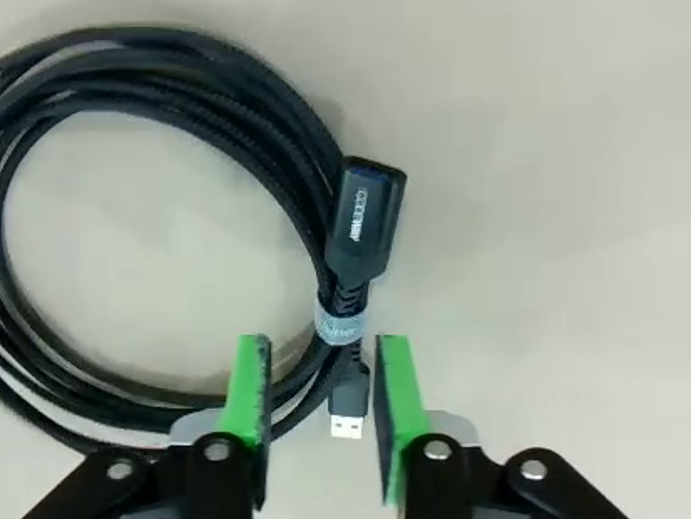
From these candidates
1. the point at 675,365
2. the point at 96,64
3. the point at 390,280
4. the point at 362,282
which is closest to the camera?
the point at 96,64

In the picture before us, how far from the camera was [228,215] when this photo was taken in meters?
0.180

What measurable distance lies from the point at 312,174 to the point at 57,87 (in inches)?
2.97

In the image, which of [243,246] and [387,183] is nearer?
[387,183]

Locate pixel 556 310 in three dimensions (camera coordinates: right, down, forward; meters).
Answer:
(0.073, 0.017, 0.200)

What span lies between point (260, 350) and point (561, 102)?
0.108 m

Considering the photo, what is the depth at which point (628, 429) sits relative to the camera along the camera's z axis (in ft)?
0.763

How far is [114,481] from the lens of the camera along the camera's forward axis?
0.097 m

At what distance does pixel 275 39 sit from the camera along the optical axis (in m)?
0.154

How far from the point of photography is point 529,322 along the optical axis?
20.2cm

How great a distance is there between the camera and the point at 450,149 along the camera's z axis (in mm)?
170

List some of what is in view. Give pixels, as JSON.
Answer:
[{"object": "cable", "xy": [124, 62]}]

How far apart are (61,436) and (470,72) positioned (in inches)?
7.81

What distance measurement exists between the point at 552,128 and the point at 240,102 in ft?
0.291

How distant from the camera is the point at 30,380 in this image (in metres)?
0.210

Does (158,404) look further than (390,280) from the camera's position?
Yes

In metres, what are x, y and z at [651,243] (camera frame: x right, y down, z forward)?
(0.103, -0.006, 0.186)

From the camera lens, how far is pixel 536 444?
0.769 feet
